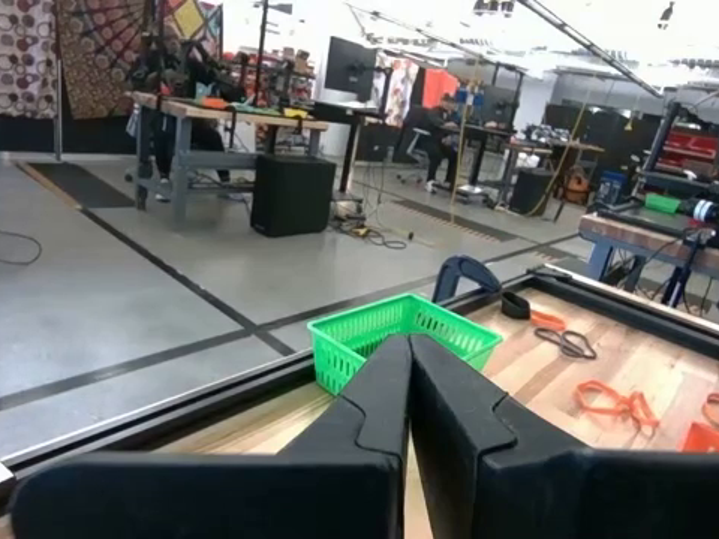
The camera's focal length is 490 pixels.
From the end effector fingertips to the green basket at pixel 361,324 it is 348 mm.
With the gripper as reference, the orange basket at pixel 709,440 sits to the right.
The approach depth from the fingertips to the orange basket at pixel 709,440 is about 197 mm.
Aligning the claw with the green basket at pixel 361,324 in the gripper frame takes 16 mm to the left and 145 mm down.
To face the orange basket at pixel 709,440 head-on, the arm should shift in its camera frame down.
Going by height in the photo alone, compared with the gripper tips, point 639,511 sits lower.
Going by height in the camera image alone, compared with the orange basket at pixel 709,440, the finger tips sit higher.
